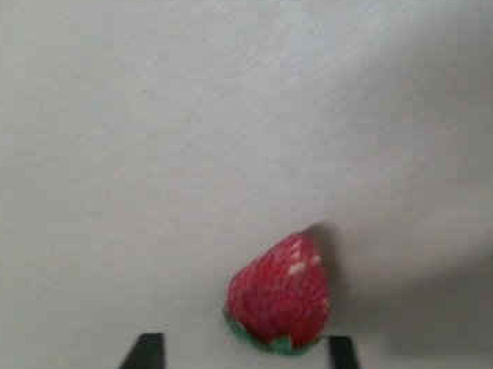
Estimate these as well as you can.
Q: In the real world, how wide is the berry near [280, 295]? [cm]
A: approx. 3.6 centimeters
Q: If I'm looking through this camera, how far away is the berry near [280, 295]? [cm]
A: approx. 16.6 centimeters
